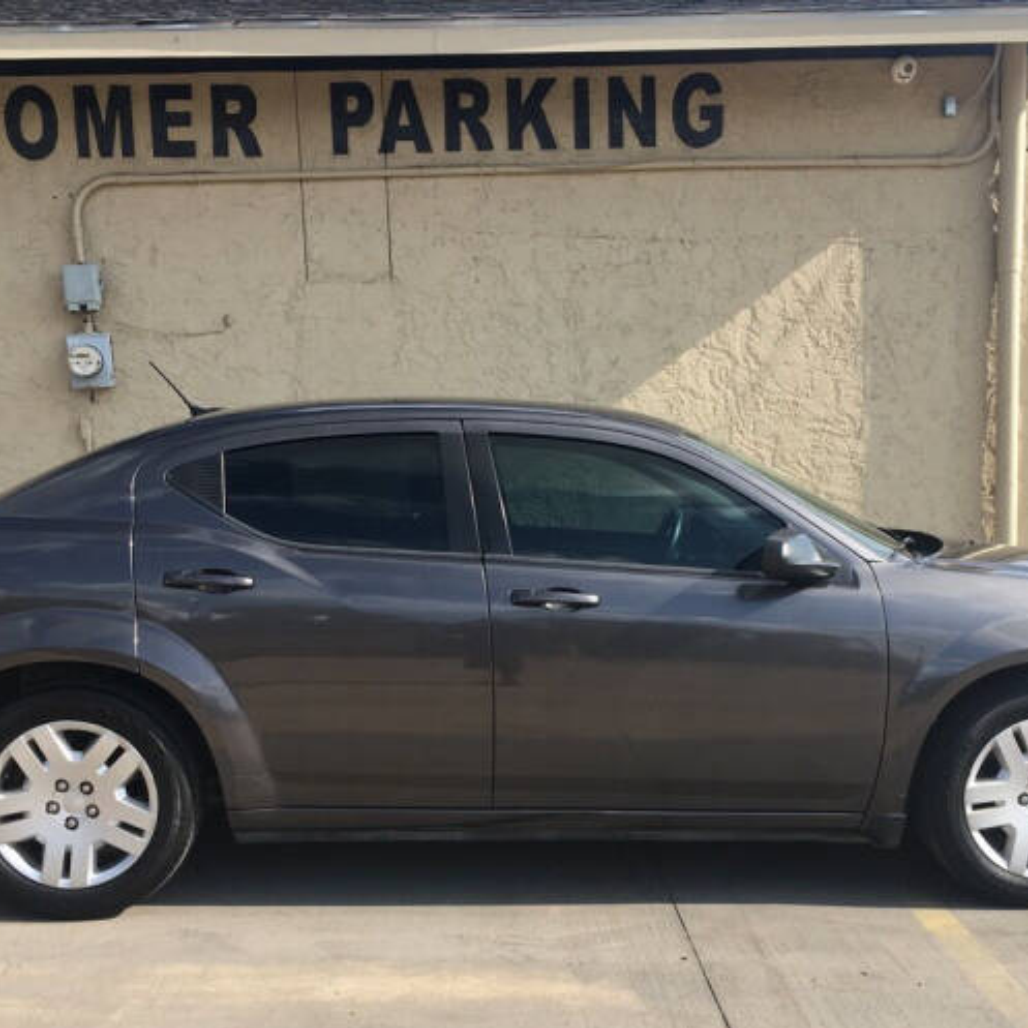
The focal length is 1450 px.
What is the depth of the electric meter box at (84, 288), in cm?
858.6
